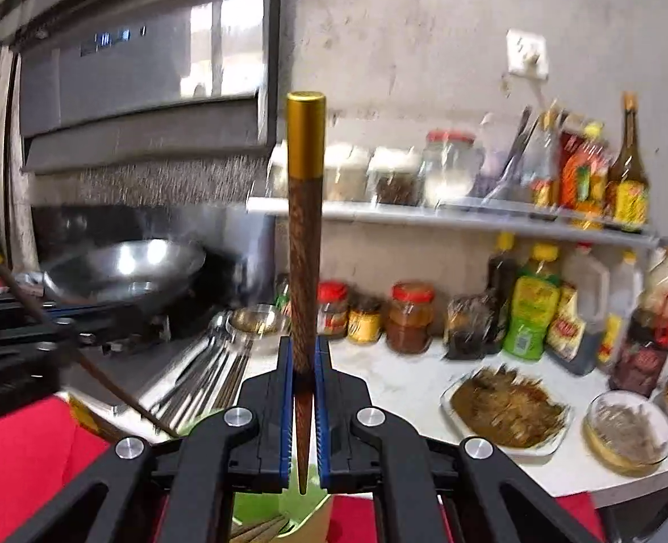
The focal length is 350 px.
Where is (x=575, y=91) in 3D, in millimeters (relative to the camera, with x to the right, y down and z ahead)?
(515, -364, 528)

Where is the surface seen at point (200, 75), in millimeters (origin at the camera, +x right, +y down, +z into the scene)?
(-270, -408, 606)

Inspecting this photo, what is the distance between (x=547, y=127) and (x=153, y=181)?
86.6 centimetres

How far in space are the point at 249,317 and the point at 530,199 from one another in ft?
1.92

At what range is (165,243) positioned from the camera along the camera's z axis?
0.77m

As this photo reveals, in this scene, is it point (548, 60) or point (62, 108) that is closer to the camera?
point (548, 60)

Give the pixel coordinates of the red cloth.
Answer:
[13,446]

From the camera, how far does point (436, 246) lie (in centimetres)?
68.8

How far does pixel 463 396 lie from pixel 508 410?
0.08 metres

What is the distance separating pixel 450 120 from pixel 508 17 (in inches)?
10.98

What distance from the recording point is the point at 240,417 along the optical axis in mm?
76

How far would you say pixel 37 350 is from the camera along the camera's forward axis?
3.57 inches

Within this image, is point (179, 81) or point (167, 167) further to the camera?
point (167, 167)

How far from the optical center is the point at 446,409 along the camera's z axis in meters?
0.52

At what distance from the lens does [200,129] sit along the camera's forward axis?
66.6cm

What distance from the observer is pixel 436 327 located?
0.74 metres

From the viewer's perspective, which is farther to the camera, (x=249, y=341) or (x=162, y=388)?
(x=249, y=341)

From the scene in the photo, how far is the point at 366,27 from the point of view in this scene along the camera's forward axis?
574 mm

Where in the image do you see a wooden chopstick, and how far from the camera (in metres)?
(303, 235), 0.072 metres
